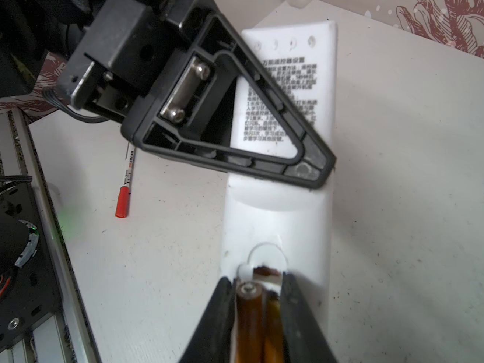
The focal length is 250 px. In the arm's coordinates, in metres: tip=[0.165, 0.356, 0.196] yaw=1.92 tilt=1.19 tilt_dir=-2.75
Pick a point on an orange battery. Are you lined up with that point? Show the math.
Orange battery: at (249, 292)
Where the gripper would land if lowered straight down: (253, 287)
Error right in the picture ~ -0.001 m
Error up in the picture ~ -0.002 m
Picture right, in the arm's axes = (cos(yaw), sin(yaw)) = (cos(1.92), sin(1.92)) = (-0.342, 0.940)
Picture up, in the arm's axes = (-sin(yaw), cos(yaw)) = (-0.940, -0.342)
Move = error right * picture right + error up * picture up = -0.001 * (-0.342, 0.940) + (-0.002) * (-0.940, -0.342) = (0.002, 0.000) m
Goal = tip + move = (0.165, 0.356) + (0.002, 0.000) = (0.167, 0.356) m
Length of the move = sqrt(0.002**2 + 0.000**2) = 0.002 m
Lined up (within 0.02 m)? 0.002 < 0.02, so yes
